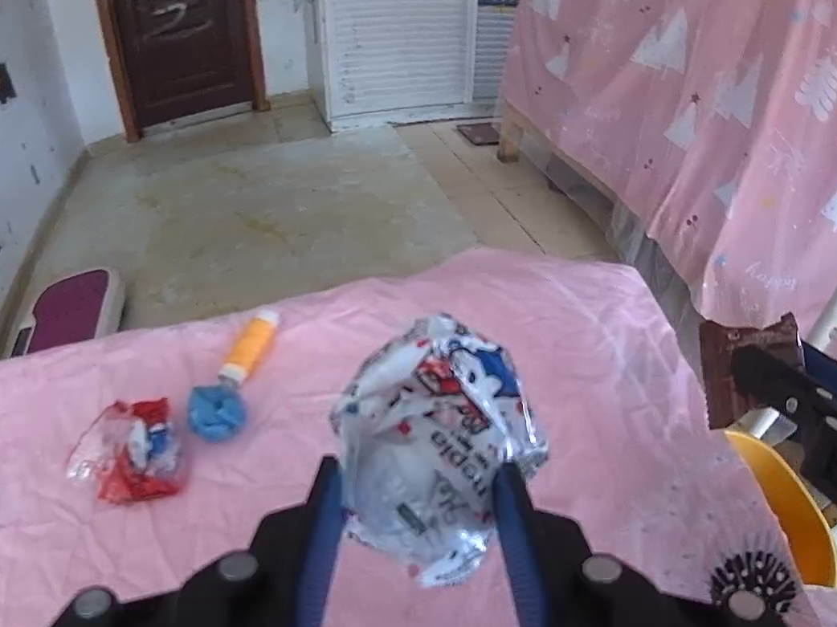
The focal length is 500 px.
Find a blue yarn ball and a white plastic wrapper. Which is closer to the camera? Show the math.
Blue yarn ball: at (216, 412), depth ≈ 25.3 cm
White plastic wrapper: at (434, 412), depth ≈ 11.8 cm
Comparison: 11.8 < 25.3
Closer to the camera: white plastic wrapper
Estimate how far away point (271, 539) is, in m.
0.084
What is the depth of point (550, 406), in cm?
27.9
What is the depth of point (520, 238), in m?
1.724
